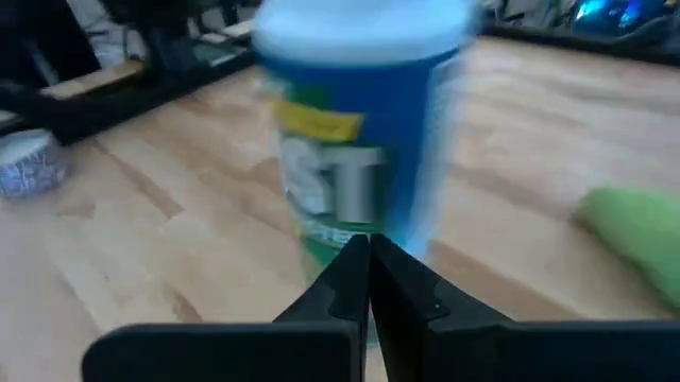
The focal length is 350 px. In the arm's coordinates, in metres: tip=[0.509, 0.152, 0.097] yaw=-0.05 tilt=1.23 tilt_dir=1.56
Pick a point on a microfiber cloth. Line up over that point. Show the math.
Microfiber cloth: at (631, 216)
Where the gripper would land: (381, 378)
Gap right in the image ~ 0.154 m
Gap up in the image ~ 0.072 m
Image right, in the arm's axes = (cos(yaw), sin(yaw)) = (cos(-0.05), sin(-0.05)) = (0.999, -0.050)
Image up, in the arm's axes = (-sin(yaw), cos(yaw)) = (0.050, 0.999)
Move = gap right * image right + gap up * image up = 0.154 * (0.999, -0.050) + 0.072 * (0.050, 0.999) = (0.157, 0.064) m
Goal = tip + move = (0.509, 0.152) + (0.157, 0.064) = (0.666, 0.216) m
Distance to move = sqrt(0.157**2 + 0.064**2) = 0.170 m
Already lined up (within 0.02 m)? 0.170 >= 0.02, so no
